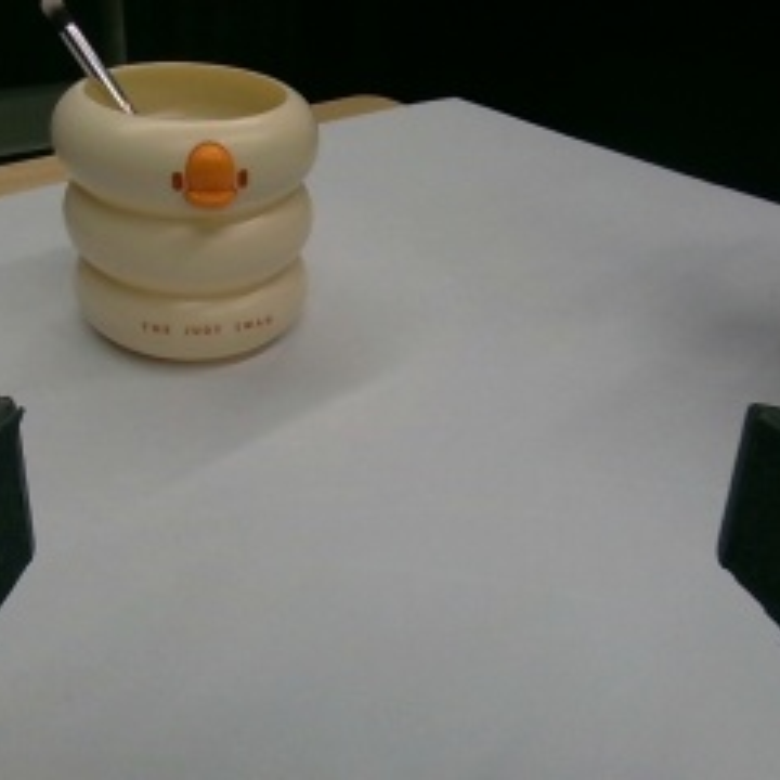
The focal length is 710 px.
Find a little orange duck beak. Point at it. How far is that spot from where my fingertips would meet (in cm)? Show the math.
Where the fingertips would meet: at (363, 437), depth ≈ 11.4 cm
Little orange duck beak: at (209, 173), depth ≈ 24.0 cm
Ahead = object depth - fingertip depth = 24.0 - 11.4 = 12.6 cm
Right of the fingertips ≈ -4.1 cm
Down from the fingertips ≈ -8.1 cm
Distance = √(ahead² + right² + down²) = √(12.6² + (-4.1)² + (-8.1)²) = 15.5 cm
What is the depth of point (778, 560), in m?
0.08
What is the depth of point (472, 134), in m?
0.58
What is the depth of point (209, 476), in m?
0.25
